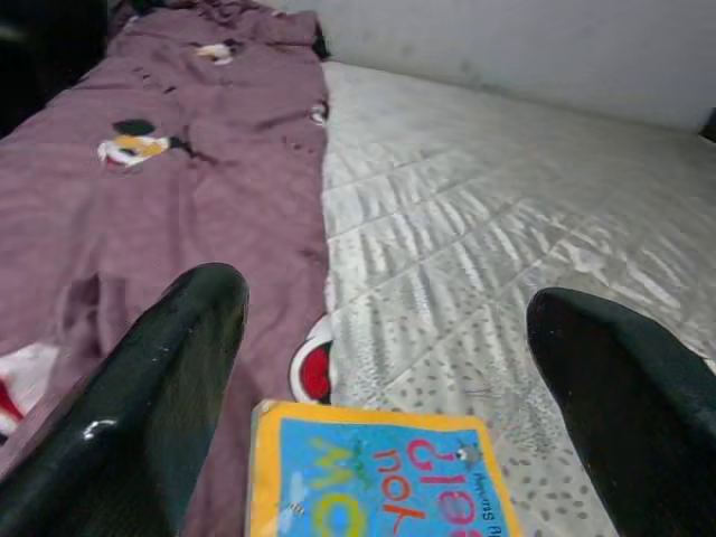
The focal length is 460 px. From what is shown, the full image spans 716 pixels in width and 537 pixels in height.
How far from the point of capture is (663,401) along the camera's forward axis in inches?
2.38

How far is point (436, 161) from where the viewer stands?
0.825 metres

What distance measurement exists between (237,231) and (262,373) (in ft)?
0.633

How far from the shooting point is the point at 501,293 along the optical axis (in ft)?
1.769

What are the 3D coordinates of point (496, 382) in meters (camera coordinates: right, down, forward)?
(0.129, 0.109, 0.424)

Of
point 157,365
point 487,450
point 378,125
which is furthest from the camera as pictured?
point 378,125

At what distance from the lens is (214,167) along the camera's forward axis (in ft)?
1.913

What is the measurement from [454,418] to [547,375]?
292 millimetres

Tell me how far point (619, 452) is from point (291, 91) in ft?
2.940

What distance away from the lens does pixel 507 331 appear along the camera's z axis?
0.485 metres

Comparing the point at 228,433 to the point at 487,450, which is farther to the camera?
the point at 487,450

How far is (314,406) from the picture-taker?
0.332 m

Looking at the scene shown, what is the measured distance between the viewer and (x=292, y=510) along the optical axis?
0.898 ft

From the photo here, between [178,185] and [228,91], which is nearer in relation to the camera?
[178,185]

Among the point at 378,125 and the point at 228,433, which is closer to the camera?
the point at 228,433

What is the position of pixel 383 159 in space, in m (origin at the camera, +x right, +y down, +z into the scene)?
(0.042, -0.183, 0.783)

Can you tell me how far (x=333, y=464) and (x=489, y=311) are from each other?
27.2cm

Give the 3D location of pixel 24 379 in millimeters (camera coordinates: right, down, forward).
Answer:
(-190, 65, 258)

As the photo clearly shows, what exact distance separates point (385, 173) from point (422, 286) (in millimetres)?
280

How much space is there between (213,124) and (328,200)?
0.695 ft

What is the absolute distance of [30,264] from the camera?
39.9 centimetres

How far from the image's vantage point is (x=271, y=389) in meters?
0.341

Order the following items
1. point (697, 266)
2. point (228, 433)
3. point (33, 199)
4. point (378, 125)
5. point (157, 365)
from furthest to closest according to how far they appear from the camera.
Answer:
point (378, 125)
point (697, 266)
point (33, 199)
point (228, 433)
point (157, 365)
